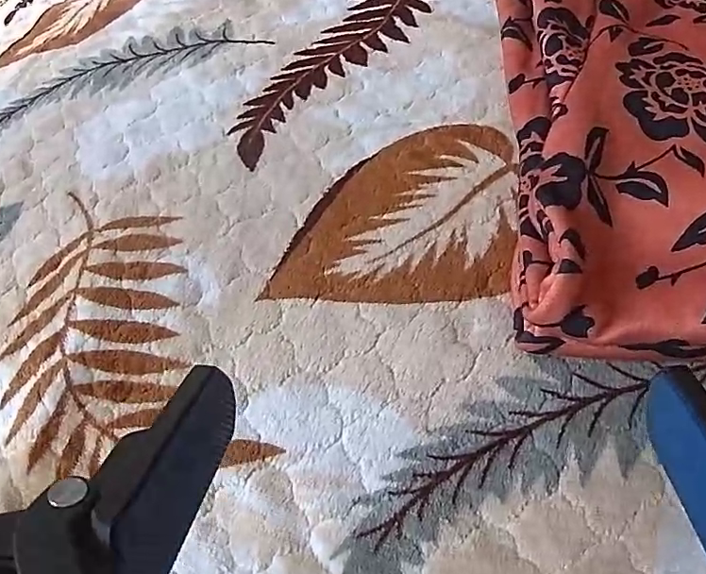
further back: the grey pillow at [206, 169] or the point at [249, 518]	Grey pillow not visible.
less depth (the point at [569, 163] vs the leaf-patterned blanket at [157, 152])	point at [569, 163]
